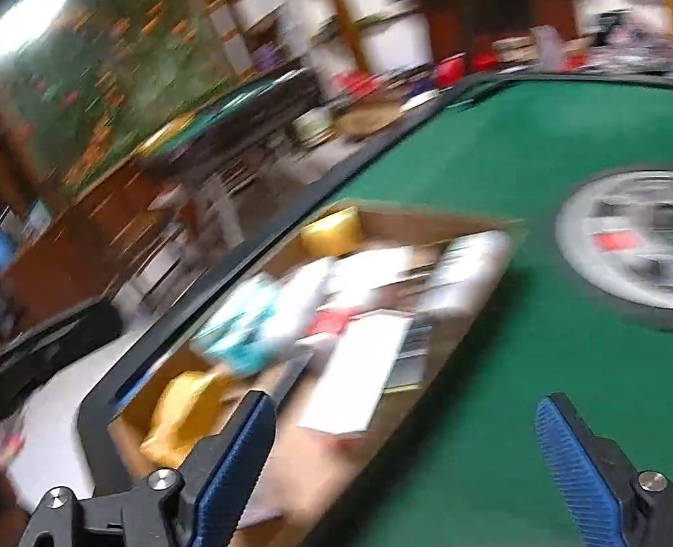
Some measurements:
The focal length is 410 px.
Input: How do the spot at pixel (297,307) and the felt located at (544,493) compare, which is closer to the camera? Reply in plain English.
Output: I'd say the felt located at (544,493).
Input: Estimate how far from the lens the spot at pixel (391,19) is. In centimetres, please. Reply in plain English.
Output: Roughly 250.7 centimeters.
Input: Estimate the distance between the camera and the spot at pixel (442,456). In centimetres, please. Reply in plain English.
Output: Roughly 21.5 centimeters from the viewpoint.
